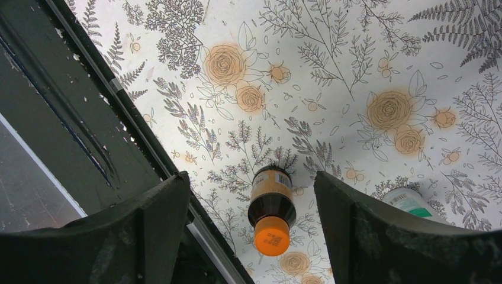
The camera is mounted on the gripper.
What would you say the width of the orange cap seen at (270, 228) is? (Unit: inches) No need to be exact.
1 in
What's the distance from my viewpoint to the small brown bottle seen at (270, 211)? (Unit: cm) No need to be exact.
22 cm
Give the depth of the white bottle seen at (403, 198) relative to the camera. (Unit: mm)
267 mm
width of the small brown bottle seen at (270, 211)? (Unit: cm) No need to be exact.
4 cm
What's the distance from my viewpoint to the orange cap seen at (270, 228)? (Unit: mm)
201 mm
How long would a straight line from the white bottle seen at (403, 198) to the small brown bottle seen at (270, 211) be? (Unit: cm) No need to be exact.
15 cm
